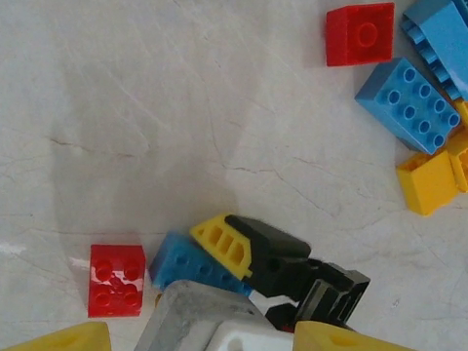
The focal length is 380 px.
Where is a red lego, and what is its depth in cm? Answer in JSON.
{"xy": [359, 29], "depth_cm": 21.5}
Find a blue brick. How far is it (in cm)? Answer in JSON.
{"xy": [396, 93], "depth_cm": 23.2}
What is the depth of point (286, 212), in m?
0.261
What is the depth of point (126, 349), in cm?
25.9
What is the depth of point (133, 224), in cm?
23.6
